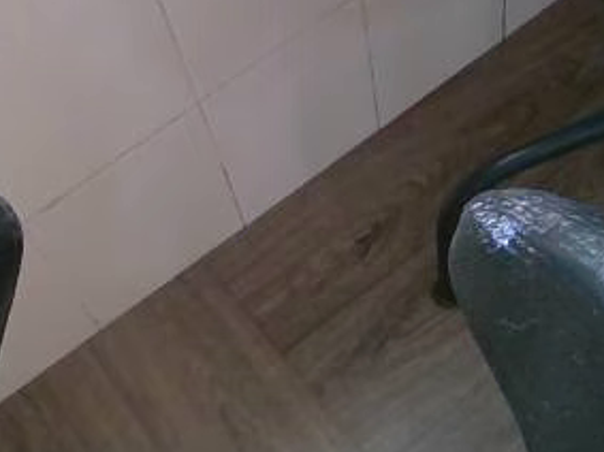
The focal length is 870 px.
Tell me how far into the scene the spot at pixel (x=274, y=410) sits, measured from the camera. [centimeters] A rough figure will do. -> approximately 84 centimeters
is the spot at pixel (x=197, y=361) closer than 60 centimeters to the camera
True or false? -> false
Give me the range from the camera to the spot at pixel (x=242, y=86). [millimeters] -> approximately 799 millimeters
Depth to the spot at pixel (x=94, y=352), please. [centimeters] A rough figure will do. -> approximately 89 centimeters
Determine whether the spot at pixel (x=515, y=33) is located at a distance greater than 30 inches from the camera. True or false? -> true
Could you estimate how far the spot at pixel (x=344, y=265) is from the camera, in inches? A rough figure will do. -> approximately 36 inches
